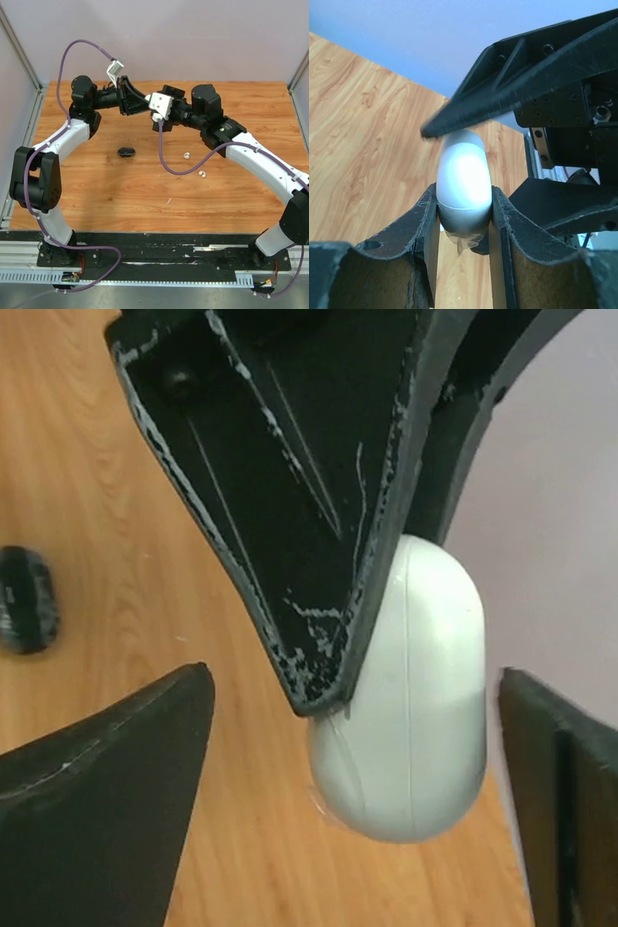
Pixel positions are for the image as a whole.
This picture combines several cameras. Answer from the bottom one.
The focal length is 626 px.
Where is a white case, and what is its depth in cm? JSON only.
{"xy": [413, 700], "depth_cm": 12.6}
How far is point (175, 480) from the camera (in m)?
0.12
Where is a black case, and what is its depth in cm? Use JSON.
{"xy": [18, 596], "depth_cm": 36.0}
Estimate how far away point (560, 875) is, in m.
0.10
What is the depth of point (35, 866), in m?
0.08
